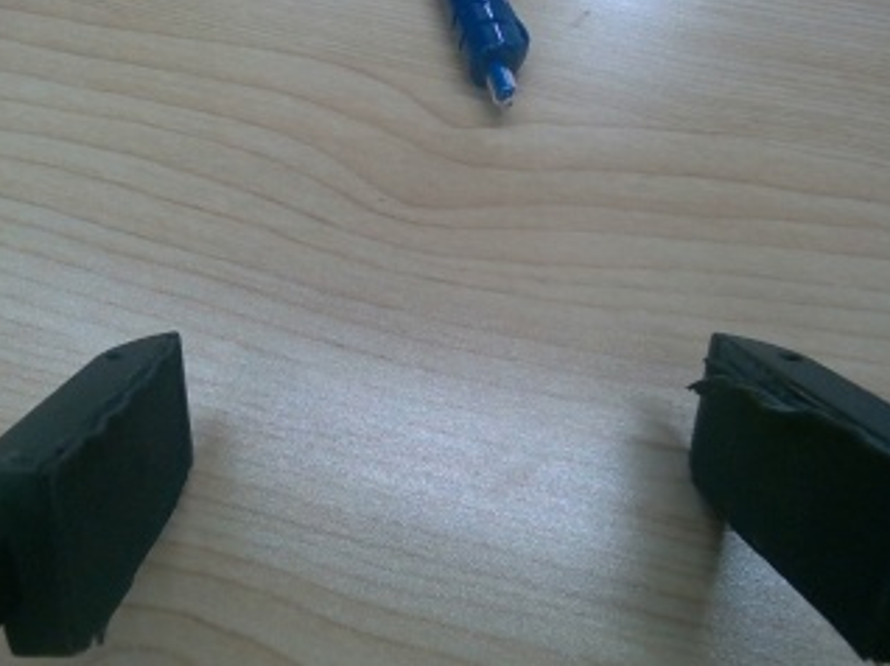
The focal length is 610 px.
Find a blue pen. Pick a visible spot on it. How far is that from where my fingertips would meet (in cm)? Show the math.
Where the fingertips would meet: pixel (436, 365), depth ≈ 11.2 cm
Blue pen: pixel (493, 34), depth ≈ 13.8 cm
Ahead = object depth - fingertip depth = 13.8 - 11.2 = 2.6 cm
Right of the fingertips ≈ 1.5 cm
Down from the fingertips ≈ -7.4 cm
Total distance = √(ahead² + right² + down²) = √(2.6² + 1.5² + (-7.4)²) = 8.0 cm
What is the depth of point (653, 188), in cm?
13.0
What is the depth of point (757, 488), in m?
0.077
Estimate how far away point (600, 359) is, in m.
0.112
